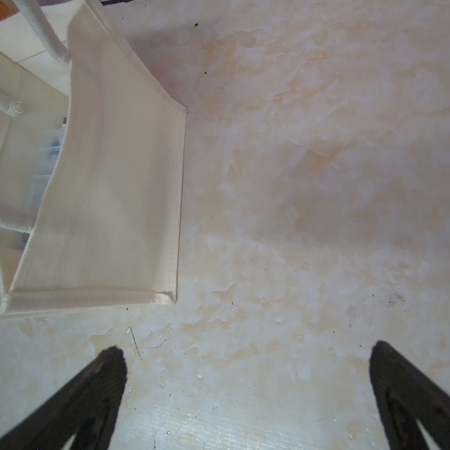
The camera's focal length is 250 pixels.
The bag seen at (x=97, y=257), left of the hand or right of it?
left
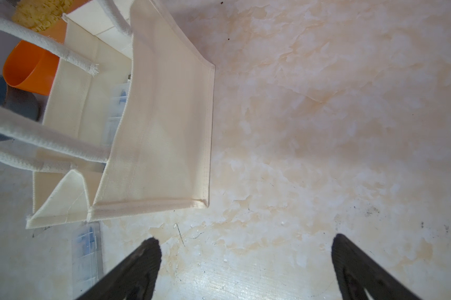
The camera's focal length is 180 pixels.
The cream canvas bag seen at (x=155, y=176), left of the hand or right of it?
left
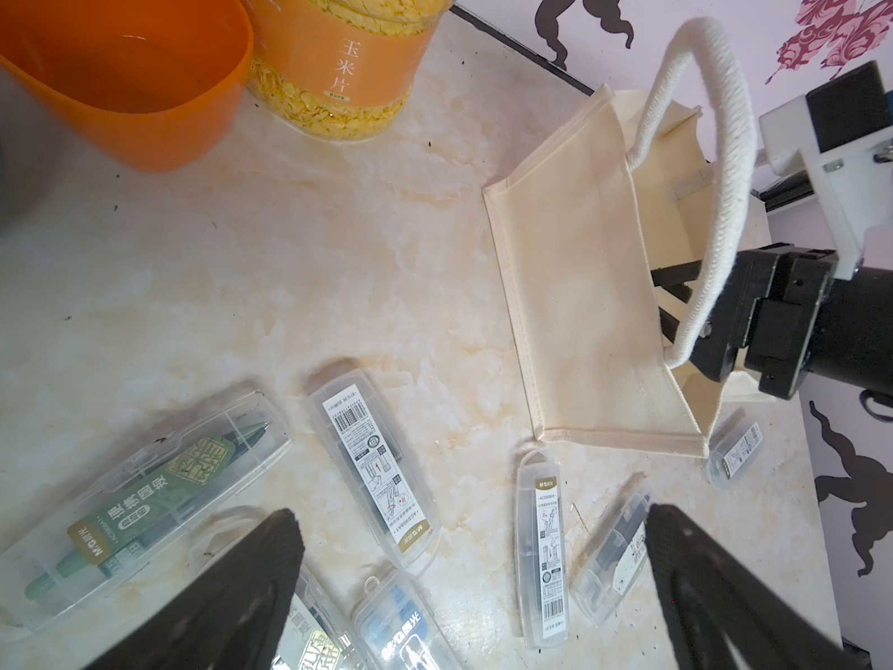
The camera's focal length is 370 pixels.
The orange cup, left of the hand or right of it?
left
